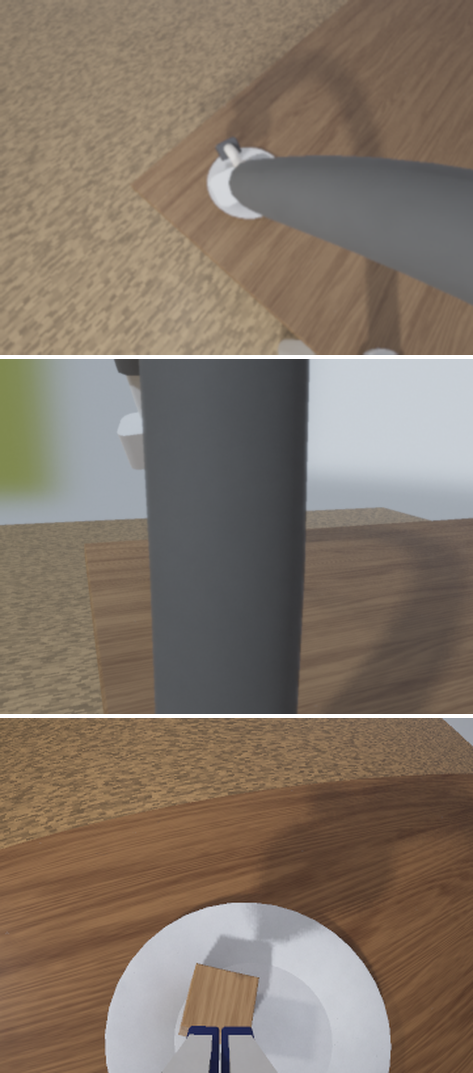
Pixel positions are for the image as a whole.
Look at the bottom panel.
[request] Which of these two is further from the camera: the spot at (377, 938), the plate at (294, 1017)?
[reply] The spot at (377, 938)
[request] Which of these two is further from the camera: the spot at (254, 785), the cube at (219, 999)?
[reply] The spot at (254, 785)
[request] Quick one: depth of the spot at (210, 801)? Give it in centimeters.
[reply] 29.6 cm
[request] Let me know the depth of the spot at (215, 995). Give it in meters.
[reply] 0.166 m
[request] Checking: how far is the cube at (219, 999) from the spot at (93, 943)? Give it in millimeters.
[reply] 96 mm
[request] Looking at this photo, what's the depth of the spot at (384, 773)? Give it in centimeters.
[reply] 222.7 cm
